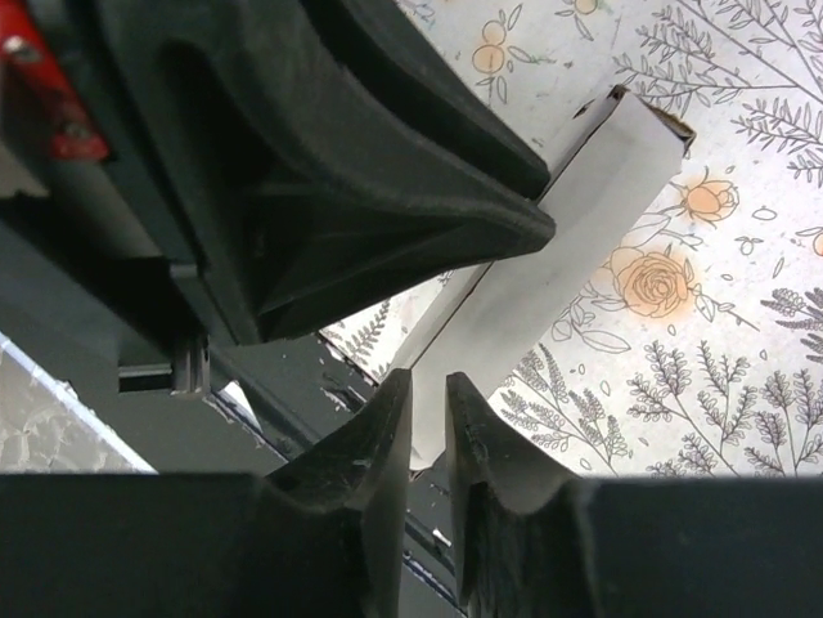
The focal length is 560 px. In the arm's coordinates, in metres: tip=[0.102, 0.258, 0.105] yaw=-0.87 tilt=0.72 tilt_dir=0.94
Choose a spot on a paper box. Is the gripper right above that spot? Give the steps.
Paper box: pixel (607, 180)
Spot straight below the gripper: (440, 367)
Offset right in the image: about 0.046 m
Offset up in the image: about 0.053 m
Image right, in the arm's axes = (cos(yaw), sin(yaw)) = (cos(-0.87), sin(-0.87)) = (0.645, -0.764)
Image up, in the arm's axes = (-sin(yaw), cos(yaw)) = (0.764, 0.645)
Move = offset right * image right + offset up * image up = 0.046 * (0.645, -0.764) + 0.053 * (0.764, 0.645) = (0.070, -0.001) m
Goal = tip + move = (0.102, 0.258) + (0.070, -0.001) = (0.172, 0.257) m
Distance to move = sqrt(0.070^2 + (-0.001)^2) = 0.070 m
Lined up (within 0.02 m)? 0.070 >= 0.02, so no
